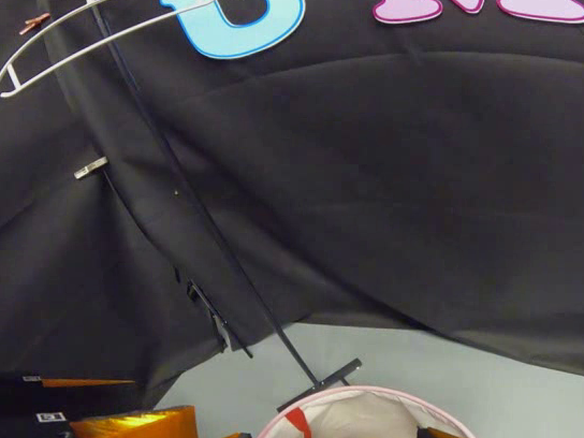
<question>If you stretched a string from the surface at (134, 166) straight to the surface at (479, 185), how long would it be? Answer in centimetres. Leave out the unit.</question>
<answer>88.9</answer>
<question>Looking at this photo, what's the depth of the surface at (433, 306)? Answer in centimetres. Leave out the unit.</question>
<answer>79.8</answer>
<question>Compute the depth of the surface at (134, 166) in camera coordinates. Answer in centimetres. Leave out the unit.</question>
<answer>93.5</answer>
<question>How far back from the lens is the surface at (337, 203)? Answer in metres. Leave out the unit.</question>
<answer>0.746</answer>
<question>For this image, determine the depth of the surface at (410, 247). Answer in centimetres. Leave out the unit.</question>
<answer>72.0</answer>
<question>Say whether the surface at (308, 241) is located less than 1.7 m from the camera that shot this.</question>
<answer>Yes</answer>
